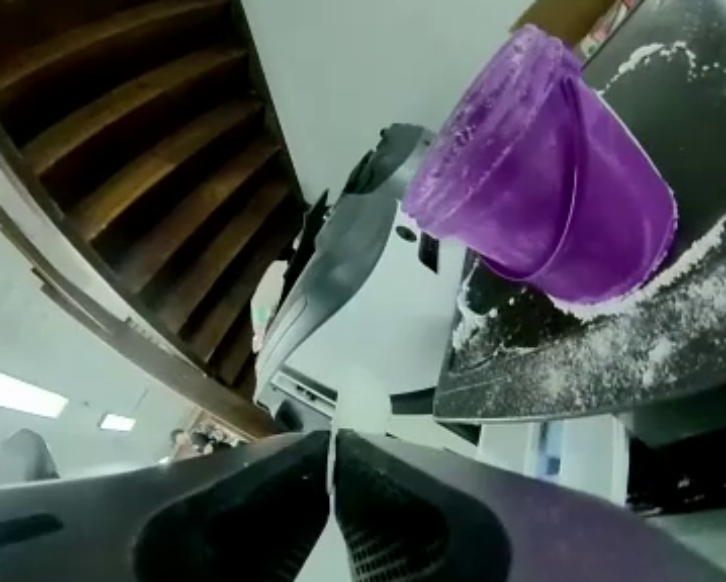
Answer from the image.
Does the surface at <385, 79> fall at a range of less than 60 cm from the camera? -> No
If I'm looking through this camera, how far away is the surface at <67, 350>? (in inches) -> 74.5 in
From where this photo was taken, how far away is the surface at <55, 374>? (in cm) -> 182.3 cm
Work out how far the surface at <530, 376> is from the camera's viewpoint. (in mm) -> 243 mm
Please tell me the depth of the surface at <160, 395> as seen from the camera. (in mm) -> 4465 mm
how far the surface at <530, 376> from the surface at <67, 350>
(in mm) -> 3136 mm
